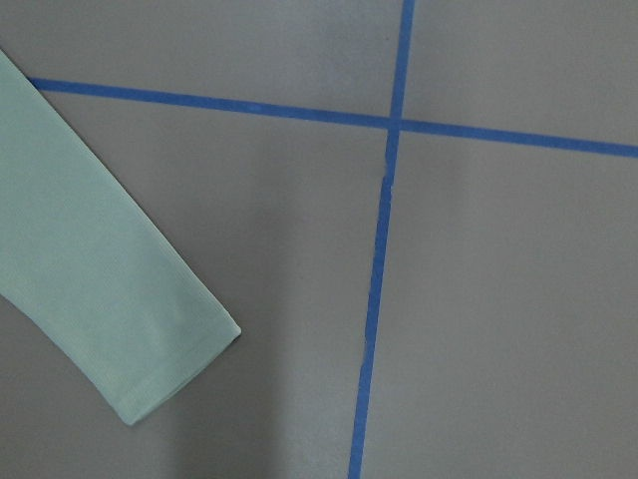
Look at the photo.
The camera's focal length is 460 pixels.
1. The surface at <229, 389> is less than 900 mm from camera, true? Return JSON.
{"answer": true}
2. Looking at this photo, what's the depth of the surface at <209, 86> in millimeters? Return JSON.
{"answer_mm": 406}
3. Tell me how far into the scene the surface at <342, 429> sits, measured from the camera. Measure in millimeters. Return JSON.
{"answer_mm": 391}
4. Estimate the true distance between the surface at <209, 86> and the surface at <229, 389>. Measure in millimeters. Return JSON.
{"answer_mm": 264}
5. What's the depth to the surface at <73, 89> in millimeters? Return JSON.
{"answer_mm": 403}
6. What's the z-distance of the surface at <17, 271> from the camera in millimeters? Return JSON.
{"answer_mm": 387}
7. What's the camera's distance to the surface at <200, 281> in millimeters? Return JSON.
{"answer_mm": 384}
